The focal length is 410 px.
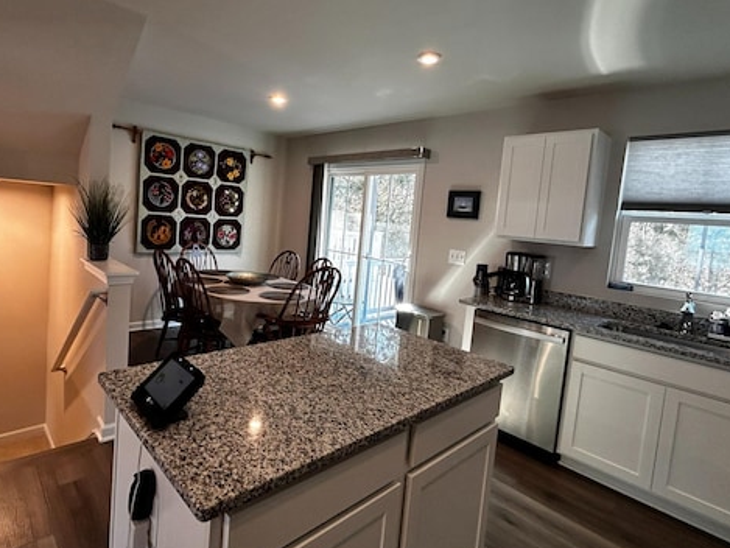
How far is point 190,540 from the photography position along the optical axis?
32.8 inches

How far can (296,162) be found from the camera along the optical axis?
513 centimetres

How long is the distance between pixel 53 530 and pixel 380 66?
2960 millimetres

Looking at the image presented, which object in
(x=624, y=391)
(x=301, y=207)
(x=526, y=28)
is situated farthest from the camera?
(x=301, y=207)

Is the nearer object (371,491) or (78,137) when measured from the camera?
(371,491)

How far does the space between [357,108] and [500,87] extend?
1.28m

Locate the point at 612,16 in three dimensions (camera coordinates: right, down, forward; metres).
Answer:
(1.11, -1.17, 1.90)

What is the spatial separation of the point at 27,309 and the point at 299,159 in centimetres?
331

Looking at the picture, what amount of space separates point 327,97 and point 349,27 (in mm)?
1316

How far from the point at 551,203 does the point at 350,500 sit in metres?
2.49

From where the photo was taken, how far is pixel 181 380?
1.00 metres

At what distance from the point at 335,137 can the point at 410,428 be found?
13.4 feet

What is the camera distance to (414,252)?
160 inches

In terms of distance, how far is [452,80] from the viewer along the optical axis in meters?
2.81

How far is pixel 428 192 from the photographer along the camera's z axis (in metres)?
3.93

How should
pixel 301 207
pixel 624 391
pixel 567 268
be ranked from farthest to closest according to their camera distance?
pixel 301 207 → pixel 567 268 → pixel 624 391

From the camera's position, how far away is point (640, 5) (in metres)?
1.80

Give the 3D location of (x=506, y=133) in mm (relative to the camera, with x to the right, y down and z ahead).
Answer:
(1130, -1163, 3395)

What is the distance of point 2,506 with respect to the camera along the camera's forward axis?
1747mm

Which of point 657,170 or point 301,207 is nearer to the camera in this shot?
point 657,170

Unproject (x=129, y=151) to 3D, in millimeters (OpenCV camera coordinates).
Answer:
(-2392, -1244, 3855)

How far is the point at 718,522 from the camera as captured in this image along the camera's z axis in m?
2.25
